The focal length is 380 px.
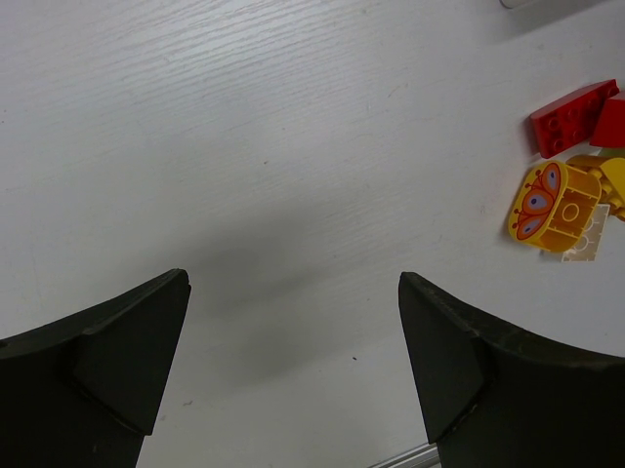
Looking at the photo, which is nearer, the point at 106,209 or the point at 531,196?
the point at 106,209

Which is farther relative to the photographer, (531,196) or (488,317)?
(531,196)

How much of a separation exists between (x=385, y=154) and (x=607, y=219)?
0.210m

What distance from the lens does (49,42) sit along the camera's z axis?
224 mm

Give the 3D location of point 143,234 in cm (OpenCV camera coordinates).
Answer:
(-11.2, -0.2, 26.3)

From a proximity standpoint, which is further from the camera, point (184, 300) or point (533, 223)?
point (533, 223)

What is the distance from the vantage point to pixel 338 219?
0.929 feet

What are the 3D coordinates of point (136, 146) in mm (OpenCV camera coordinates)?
(-110, -59, 247)

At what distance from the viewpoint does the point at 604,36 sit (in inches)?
10.95

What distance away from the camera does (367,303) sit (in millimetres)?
307

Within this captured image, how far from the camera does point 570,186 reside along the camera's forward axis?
0.260m

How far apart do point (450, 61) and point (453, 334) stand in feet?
0.773

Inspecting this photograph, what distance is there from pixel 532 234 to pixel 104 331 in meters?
0.282

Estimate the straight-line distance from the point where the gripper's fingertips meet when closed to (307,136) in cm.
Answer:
14.3

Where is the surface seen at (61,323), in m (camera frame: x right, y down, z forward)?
(-0.058, 0.020, 0.090)

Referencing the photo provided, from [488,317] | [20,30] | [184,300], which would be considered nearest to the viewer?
[488,317]

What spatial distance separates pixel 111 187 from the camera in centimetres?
25.2

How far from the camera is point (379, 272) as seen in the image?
301 mm

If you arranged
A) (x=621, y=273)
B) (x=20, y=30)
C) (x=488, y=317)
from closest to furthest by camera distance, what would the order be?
(x=488, y=317)
(x=20, y=30)
(x=621, y=273)

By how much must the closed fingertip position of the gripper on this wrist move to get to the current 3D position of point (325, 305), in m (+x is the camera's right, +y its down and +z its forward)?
(0.021, 0.037, 0.151)

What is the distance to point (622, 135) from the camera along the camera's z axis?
25.5cm

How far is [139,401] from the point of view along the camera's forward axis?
0.357ft

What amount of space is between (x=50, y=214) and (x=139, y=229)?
2.22 inches

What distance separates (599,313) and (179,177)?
0.383m

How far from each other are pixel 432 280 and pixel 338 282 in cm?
7.8

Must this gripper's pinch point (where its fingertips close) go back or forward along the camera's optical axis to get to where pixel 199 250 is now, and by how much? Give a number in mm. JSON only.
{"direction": "forward", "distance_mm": 123}

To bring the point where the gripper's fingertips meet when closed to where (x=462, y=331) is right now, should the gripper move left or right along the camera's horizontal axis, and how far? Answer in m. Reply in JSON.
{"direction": "right", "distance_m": 0.041}
